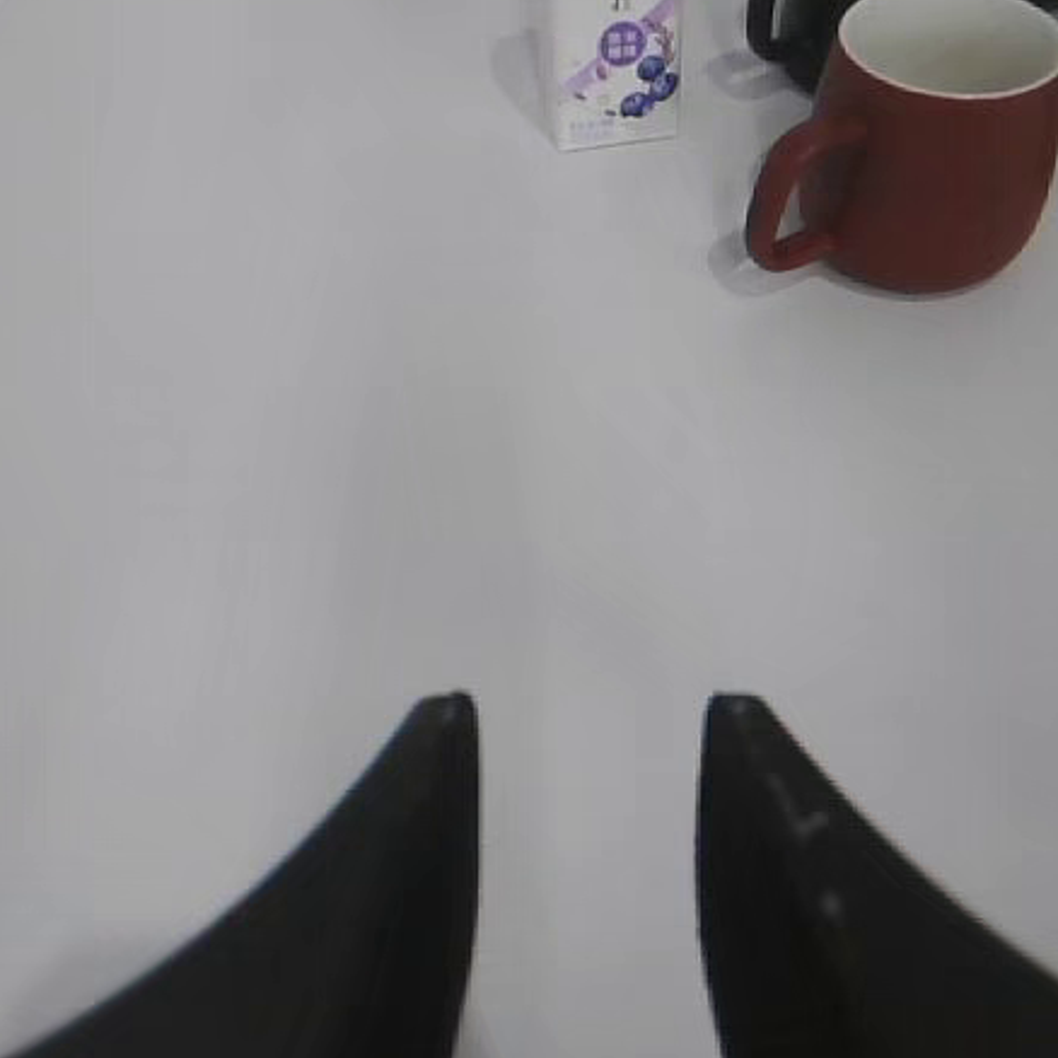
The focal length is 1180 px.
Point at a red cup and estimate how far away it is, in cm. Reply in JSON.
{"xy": [921, 163], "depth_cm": 40.1}
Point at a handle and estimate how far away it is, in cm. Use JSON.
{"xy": [803, 146], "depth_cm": 40.7}
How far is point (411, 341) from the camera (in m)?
0.43
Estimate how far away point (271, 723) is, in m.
0.33
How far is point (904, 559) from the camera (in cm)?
36.0
